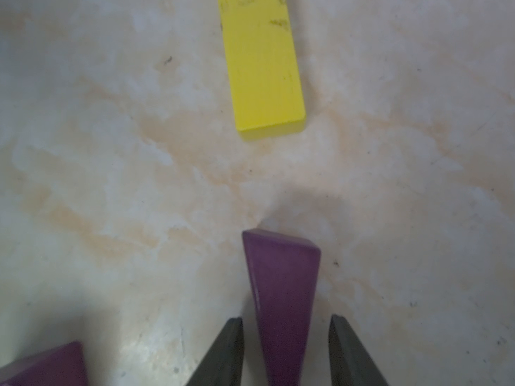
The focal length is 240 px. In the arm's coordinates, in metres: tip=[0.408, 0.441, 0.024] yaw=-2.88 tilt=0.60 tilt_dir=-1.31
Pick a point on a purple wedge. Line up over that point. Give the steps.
Purple wedge: at (283, 284)
Where the gripper would land: (290, 323)
Offset right in the picture ~ -0.002 m
Offset up in the picture ~ 0.019 m
Picture right, in the arm's axes = (cos(yaw), sin(yaw)) = (cos(-2.88), sin(-2.88)) = (-0.966, -0.259)
Picture up, in the arm's axes = (-sin(yaw), cos(yaw)) = (0.259, -0.966)
Move = offset right * picture right + offset up * picture up = -0.002 * (-0.966, -0.259) + 0.019 * (0.259, -0.966) = (0.007, -0.018) m
New position = tip + move = (0.408, 0.441) + (0.007, -0.018) = (0.415, 0.423) m
Length of the move = sqrt(0.007**2 + (-0.018)**2) = 0.019 m
Lined up before moving (within 0.02 m)? 0.019 < 0.02, so yes
